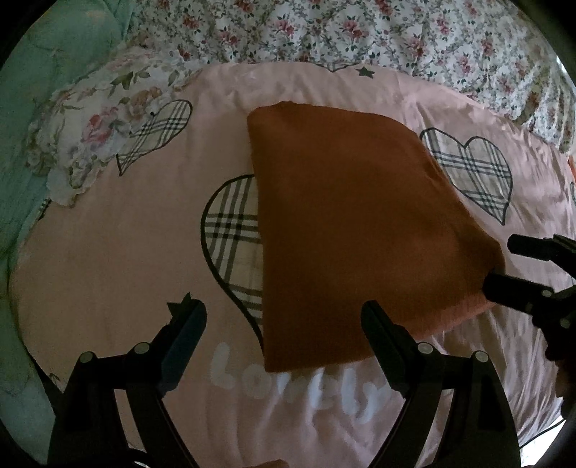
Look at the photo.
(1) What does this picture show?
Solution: A reddish-brown cloth lies on a pale pink cover with heart patterns, with floral fabric behind it and black gripper parts at the edges.
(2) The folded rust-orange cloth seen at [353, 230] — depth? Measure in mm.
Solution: 177 millimetres
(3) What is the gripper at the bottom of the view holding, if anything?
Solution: Nothing, it looks empty
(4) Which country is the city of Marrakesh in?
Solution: Marrakesh is in Morocco.
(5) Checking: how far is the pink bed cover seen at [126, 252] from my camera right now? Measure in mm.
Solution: 223 millimetres
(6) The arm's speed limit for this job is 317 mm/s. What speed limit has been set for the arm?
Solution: 317 mm/s
